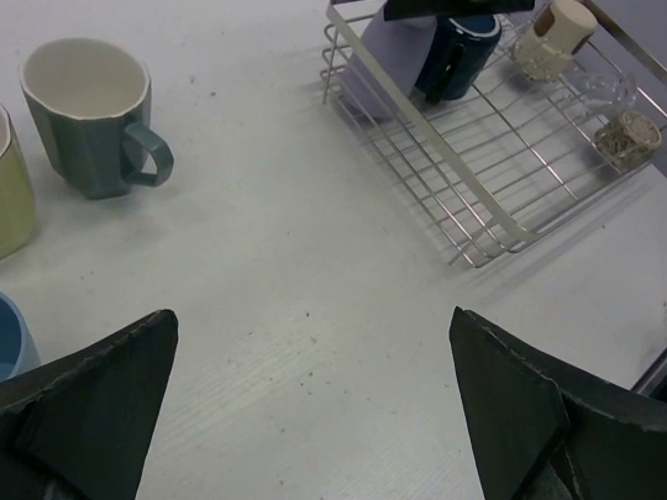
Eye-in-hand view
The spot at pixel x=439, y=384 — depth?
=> That's 42.2cm.
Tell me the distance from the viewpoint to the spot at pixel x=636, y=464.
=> It's about 6.4cm away.
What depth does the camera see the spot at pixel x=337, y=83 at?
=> About 57.6cm from the camera.
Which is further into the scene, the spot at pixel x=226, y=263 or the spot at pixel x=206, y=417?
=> The spot at pixel x=226, y=263, I'd say.
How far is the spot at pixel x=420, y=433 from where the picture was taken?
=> The spot at pixel x=420, y=433 sits about 39.4cm away.
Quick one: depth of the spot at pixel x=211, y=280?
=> Roughly 40.8cm.
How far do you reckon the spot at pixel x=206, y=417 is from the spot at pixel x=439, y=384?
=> About 19.9cm.
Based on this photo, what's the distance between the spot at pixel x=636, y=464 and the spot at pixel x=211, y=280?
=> Straight line: 37.3cm.
